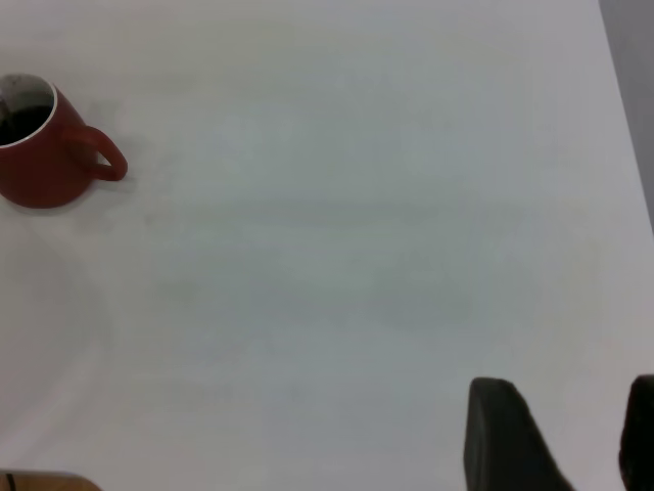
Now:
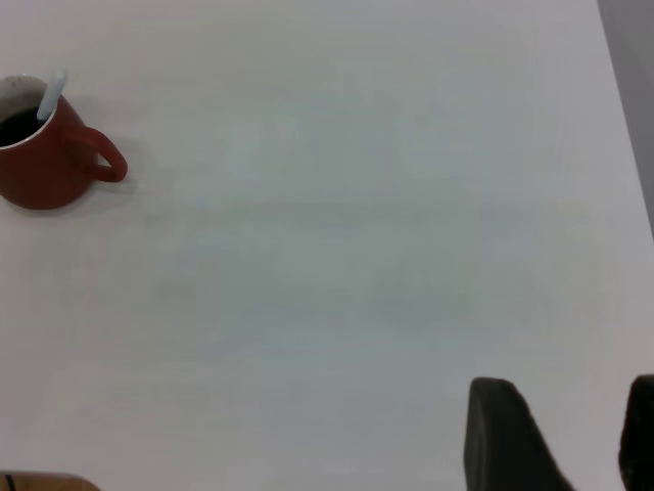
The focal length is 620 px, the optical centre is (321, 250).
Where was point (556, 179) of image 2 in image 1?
[556, 178]
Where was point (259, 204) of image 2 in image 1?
[259, 202]
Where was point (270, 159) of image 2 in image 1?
[270, 157]
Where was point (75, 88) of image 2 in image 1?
[74, 86]
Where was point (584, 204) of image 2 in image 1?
[584, 203]
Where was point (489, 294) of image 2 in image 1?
[490, 293]
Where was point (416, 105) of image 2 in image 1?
[416, 104]
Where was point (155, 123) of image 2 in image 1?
[155, 121]
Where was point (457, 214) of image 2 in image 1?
[457, 213]
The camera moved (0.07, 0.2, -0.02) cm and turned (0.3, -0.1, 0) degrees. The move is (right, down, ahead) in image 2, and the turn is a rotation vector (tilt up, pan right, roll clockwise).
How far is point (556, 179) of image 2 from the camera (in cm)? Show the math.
Same point in image 1: (556, 178)
Lens distortion: small
With the camera's turn undone = (556, 178) rotated by (-0.3, 0.1, 0) degrees = (557, 181)
Parallax in y = 181 - 179 = 2 px, too small to triangulate
Depth by eye ≈ 56.9 cm
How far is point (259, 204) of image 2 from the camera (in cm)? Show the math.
Same point in image 1: (259, 202)
Lens distortion: small
With the camera's turn undone = (259, 202) rotated by (-0.3, 0.1, 0) degrees = (260, 205)
Parallax in x = 260 - 259 = 1 px, too small to triangulate
Depth by eye ≈ 56.4 cm
